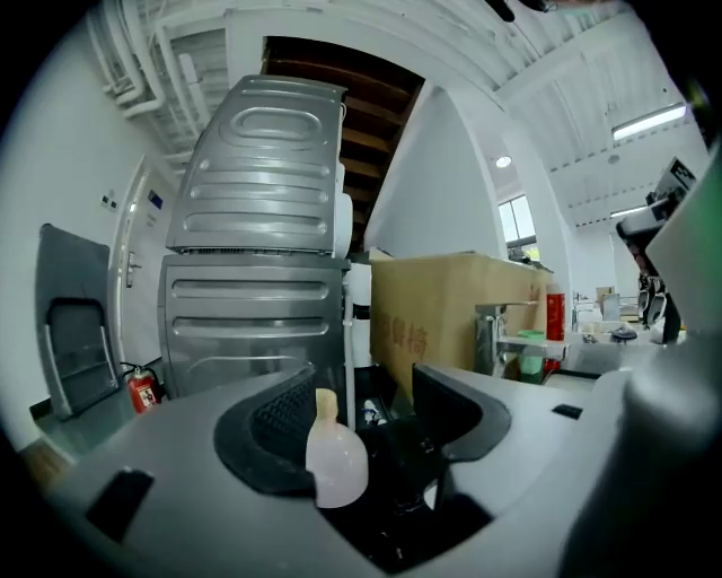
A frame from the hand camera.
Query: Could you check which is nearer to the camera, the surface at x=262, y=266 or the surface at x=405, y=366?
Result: the surface at x=262, y=266
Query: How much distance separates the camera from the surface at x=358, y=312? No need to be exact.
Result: 111 cm
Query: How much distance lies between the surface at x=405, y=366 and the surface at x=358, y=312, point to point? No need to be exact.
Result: 65 cm
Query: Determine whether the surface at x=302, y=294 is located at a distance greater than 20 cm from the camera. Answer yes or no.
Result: yes
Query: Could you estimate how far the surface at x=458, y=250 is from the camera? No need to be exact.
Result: 96 cm
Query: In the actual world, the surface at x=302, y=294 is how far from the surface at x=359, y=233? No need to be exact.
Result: 184 cm
